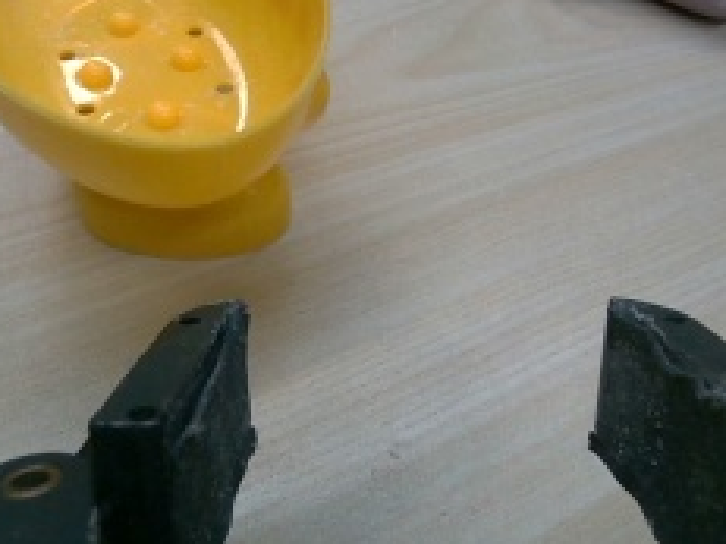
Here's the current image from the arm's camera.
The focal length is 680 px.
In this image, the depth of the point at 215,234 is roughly 15.9 cm.
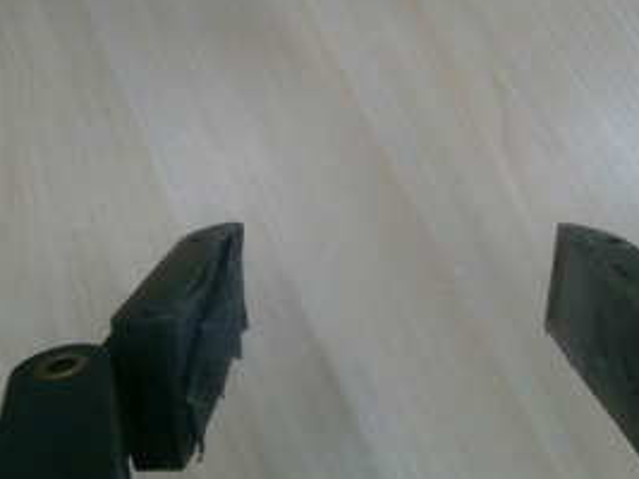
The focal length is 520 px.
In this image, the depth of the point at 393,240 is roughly 18.6 cm.
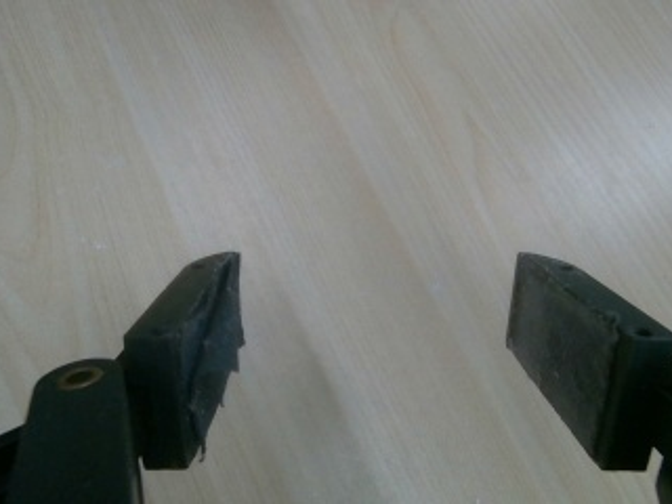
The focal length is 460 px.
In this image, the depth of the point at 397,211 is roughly 19.7 cm.
